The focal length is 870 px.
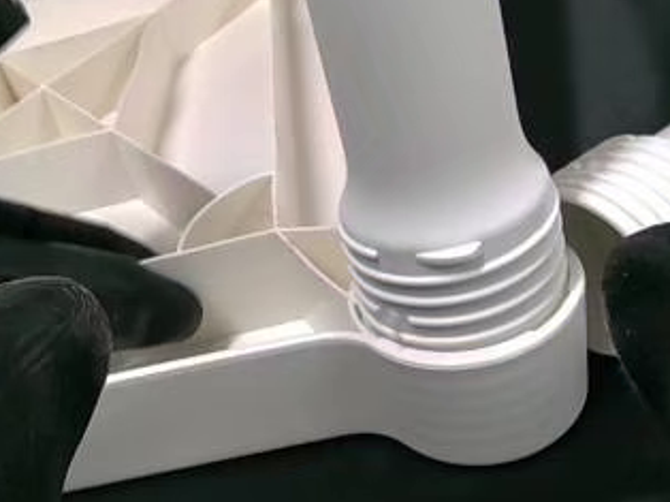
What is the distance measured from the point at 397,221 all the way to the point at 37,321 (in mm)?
122

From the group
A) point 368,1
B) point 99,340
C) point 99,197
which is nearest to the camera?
point 99,340

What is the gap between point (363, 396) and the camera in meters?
0.228

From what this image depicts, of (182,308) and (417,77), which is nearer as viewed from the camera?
(417,77)

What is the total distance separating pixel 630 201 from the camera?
0.226m

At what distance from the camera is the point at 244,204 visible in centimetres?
27.5

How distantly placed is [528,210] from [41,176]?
235 millimetres

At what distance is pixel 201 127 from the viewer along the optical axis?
1.307 feet

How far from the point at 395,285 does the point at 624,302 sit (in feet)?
0.349

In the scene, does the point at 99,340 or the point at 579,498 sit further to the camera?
the point at 579,498

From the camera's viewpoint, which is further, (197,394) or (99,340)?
(197,394)

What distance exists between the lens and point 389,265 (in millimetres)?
203

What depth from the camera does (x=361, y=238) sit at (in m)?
0.206

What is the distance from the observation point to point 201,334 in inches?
10.12

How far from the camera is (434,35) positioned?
175mm

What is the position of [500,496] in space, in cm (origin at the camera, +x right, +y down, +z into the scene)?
(4.1, 6.1, 21.7)

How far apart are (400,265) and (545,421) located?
0.058 metres

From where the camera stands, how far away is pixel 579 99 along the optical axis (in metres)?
0.381

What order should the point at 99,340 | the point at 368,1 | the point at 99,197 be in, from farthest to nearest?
the point at 99,197 → the point at 368,1 → the point at 99,340

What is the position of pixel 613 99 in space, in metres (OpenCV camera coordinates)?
(0.119, -0.065, 0.374)

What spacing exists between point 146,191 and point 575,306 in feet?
0.646

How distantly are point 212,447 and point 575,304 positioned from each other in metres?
0.104

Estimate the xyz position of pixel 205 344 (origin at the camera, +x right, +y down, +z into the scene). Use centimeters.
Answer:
(-3.9, 2.8, 25.7)
